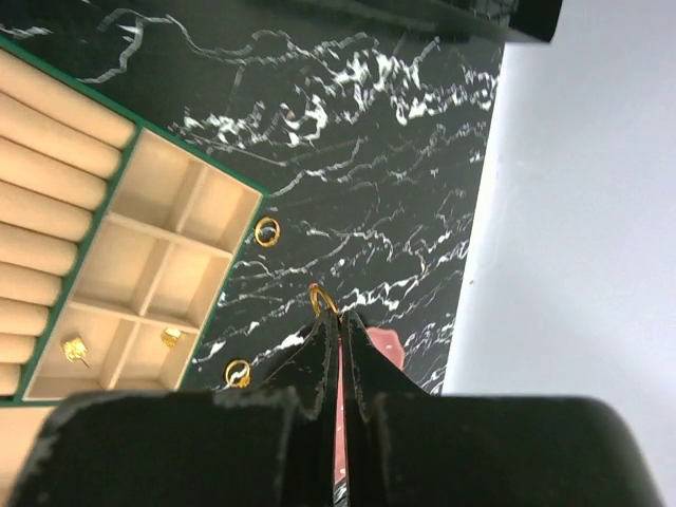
### Tell me how far into the scene the surface at (368, 163) sits, measured from the camera.
37.2 centimetres

### Tell me how far into the scene the surface at (429, 311) sits, measured from the camera.
57.5 centimetres

### Tell me how far into the scene the surface at (385, 262) sits, measured from the camera.
44.7 centimetres

### Tell me how far into the scene the surface at (579, 374) sits, measured from the camera.
58.1 centimetres

